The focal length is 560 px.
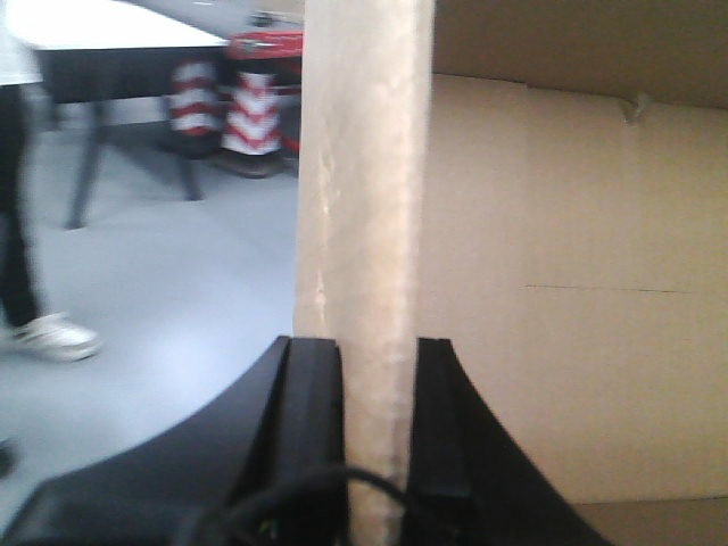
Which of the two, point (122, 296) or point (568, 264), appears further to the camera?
point (122, 296)

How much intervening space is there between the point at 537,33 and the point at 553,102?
0.089m

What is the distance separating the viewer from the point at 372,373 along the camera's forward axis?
89 mm

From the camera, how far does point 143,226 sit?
232.8 cm

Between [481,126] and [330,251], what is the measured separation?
0.235 m

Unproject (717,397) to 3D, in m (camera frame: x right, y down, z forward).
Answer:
(0.240, 0.099, 0.369)

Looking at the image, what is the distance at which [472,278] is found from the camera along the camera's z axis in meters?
0.343

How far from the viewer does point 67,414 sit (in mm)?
1498

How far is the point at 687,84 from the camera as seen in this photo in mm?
341

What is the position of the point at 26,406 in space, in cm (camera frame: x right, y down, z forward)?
(-85.0, 42.4, 150.2)

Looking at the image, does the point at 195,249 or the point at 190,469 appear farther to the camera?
the point at 195,249

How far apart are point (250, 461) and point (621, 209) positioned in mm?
353

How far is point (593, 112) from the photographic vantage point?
1.186 feet

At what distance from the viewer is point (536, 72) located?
32.5 cm

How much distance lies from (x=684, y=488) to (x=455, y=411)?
1.174ft

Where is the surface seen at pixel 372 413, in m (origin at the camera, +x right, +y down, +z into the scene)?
(0.004, 0.026, 0.086)

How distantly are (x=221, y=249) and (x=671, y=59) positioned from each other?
6.834 ft

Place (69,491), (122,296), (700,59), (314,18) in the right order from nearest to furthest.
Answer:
(69,491) < (314,18) < (700,59) < (122,296)

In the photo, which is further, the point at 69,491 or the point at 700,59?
the point at 700,59

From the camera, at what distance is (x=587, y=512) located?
341 mm

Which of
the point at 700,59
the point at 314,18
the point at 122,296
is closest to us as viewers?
the point at 314,18

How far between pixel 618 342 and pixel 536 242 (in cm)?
8.4

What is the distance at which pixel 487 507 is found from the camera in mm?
67
